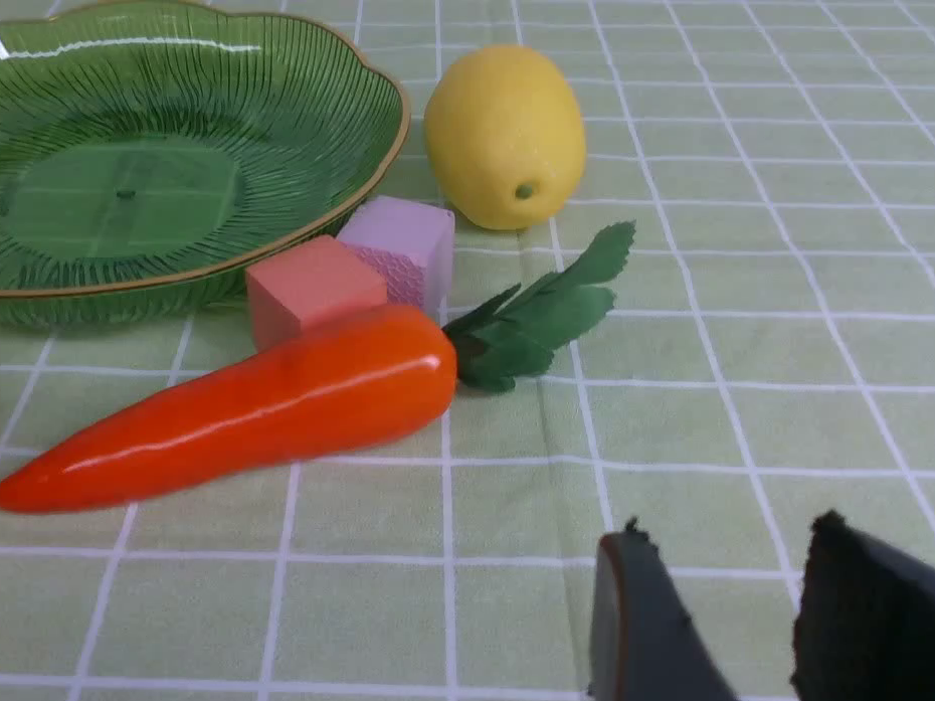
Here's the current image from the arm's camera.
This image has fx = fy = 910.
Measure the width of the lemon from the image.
Approx. 2.4 in.

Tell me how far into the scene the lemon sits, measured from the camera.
Approx. 13.6 in.

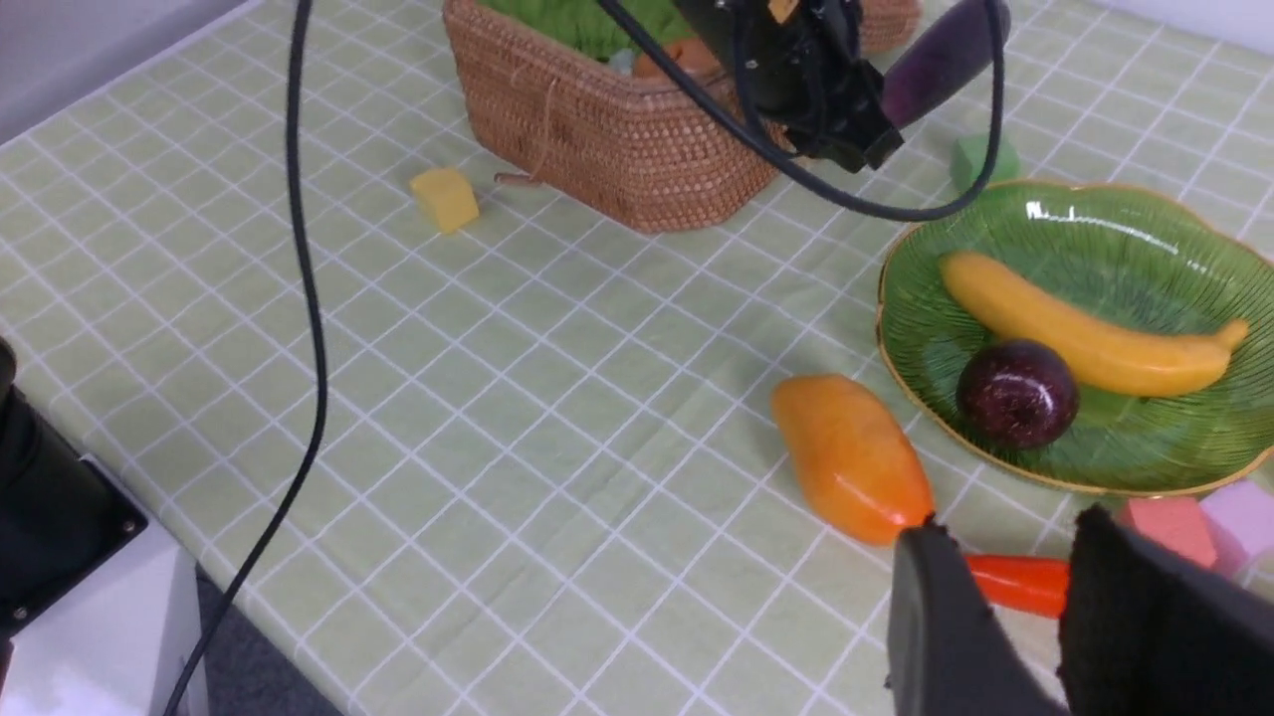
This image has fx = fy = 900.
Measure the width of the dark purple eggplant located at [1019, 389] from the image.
Approx. 2.5 in.

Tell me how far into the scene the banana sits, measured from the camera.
Approx. 20.8 in.

